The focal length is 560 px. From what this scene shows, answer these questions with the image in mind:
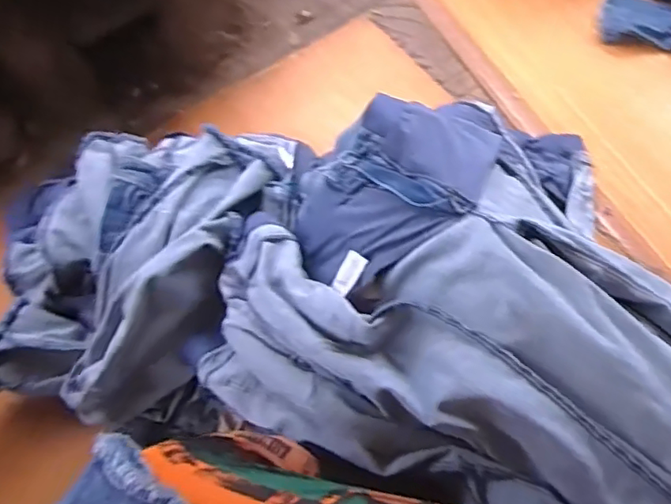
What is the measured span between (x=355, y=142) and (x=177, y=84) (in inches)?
26.26

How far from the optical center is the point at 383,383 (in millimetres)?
641

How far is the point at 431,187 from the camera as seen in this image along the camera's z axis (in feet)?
2.326

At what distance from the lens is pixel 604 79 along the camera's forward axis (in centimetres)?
116.4

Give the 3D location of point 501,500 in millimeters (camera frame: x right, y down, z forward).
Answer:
(198, 290, 662)

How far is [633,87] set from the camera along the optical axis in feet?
3.710

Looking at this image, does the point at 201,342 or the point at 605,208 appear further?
the point at 605,208

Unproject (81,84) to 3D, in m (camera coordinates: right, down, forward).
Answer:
(-0.505, -0.344, 1.200)

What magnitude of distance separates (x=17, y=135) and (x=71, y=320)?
456 millimetres

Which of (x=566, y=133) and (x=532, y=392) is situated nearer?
(x=532, y=392)

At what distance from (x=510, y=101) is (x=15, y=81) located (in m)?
0.978

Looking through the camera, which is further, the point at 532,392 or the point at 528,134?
the point at 528,134

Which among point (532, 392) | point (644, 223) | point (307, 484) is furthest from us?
point (644, 223)

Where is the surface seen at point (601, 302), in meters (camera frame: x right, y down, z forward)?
(0.308, 0.058, 0.621)

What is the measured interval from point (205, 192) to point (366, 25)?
699mm

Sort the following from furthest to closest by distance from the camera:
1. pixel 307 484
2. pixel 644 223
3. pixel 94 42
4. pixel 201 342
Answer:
pixel 94 42 → pixel 644 223 → pixel 201 342 → pixel 307 484

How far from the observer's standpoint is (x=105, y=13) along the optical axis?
1109 millimetres

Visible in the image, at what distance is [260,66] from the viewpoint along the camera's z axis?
4.207ft

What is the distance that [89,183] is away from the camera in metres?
0.913

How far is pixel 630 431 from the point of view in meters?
0.605

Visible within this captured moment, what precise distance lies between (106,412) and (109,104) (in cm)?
70.4

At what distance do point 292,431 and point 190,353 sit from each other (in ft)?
0.632

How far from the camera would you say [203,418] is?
3.212ft
